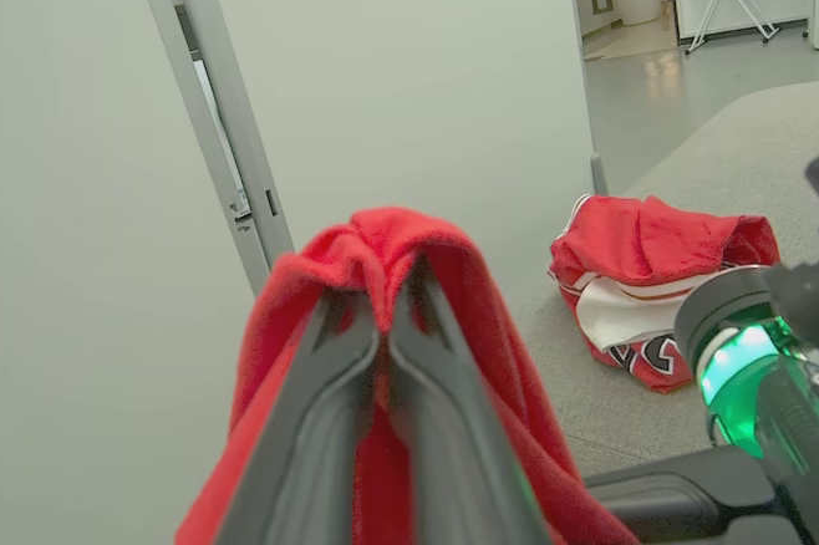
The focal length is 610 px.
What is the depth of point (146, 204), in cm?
66.8
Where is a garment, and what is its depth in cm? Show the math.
Pixel: (636, 250)
Edge pixels: (590, 350), (692, 212)
Apparent size = sqrt((692 - 590)^2 + (350 - 212)^2) = 172 px
Actual size: about 13.2 cm
Distance = focal length * actual size / apparent size = 610 * 13.2 / 172 = 46.8 cm
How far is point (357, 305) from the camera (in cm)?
8.9
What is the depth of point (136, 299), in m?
0.66
